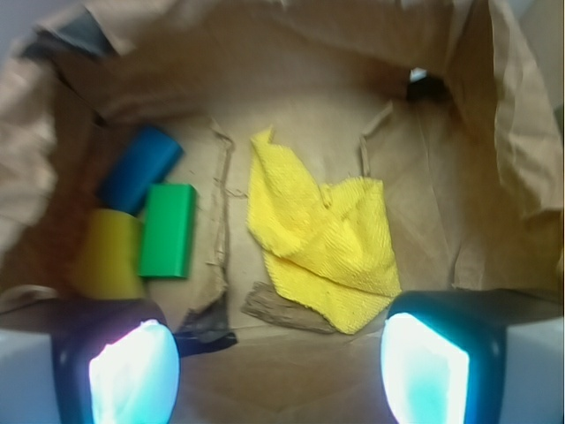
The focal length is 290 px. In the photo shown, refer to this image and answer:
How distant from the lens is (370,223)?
0.17 meters

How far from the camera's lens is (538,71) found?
0.11 meters

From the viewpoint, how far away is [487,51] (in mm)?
124

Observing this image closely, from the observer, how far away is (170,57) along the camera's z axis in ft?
0.60

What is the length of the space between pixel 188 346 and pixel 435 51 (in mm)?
226

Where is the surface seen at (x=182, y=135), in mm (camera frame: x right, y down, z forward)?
(-65, -61, 217)

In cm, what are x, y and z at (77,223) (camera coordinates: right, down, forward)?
(-12.4, 0.4, 18.3)

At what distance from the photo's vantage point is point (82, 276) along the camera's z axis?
0.17 meters

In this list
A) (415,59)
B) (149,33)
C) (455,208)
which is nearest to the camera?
(149,33)

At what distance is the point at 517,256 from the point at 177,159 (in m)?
0.22

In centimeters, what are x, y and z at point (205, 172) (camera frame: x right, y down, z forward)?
(-4.6, -3.2, 21.2)

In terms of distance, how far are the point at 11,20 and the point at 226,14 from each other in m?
0.14

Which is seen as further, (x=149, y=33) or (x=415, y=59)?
(x=415, y=59)

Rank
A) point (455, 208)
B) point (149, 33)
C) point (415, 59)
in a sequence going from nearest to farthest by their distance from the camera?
point (149, 33), point (415, 59), point (455, 208)

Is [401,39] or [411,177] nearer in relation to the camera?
[401,39]

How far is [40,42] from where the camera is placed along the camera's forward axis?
4.44 inches

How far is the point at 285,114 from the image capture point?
22.2 cm

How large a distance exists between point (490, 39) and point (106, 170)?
0.24m

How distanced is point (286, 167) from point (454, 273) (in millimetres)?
136

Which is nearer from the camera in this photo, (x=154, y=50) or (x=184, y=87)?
(x=154, y=50)

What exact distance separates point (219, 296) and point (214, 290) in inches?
0.55

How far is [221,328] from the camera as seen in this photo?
0.19 meters

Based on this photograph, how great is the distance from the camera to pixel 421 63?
0.16 m
